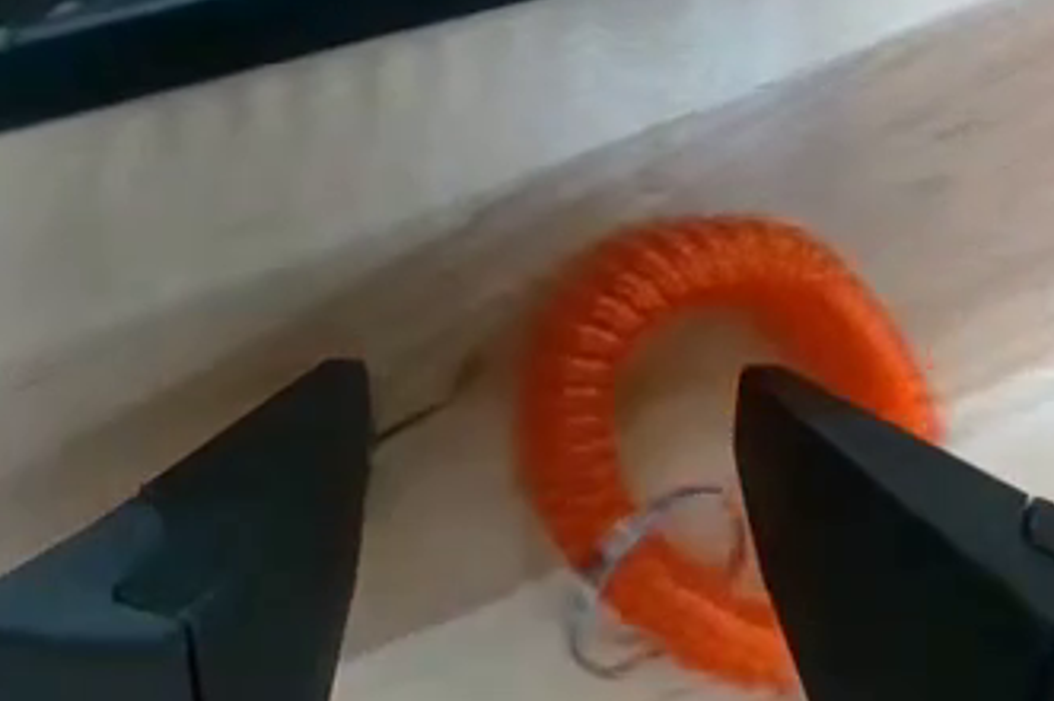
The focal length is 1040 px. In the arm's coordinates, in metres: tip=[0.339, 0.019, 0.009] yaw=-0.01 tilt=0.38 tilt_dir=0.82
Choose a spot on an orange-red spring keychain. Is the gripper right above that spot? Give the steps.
Orange-red spring keychain: at (746, 266)
Where the gripper would land: (562, 414)
Gap right in the picture ~ 0.022 m
Gap up in the picture ~ 0.015 m
Picture right, in the arm's axes = (cos(yaw), sin(yaw)) = (cos(-0.01), sin(-0.01)) = (1.000, -0.010)
Picture up, in the arm's axes = (-sin(yaw), cos(yaw)) = (0.010, 1.000)
Move = gap right * picture right + gap up * picture up = 0.022 * (1.000, -0.010) + 0.015 * (0.010, 1.000) = (0.022, 0.015) m
New position = tip + move = (0.339, 0.019) + (0.022, 0.015) = (0.361, 0.034) m
Length of the move = sqrt(0.022**2 + 0.015**2) = 0.027 m
Lined up (within 0.02 m)? 0.027 >= 0.02, so no
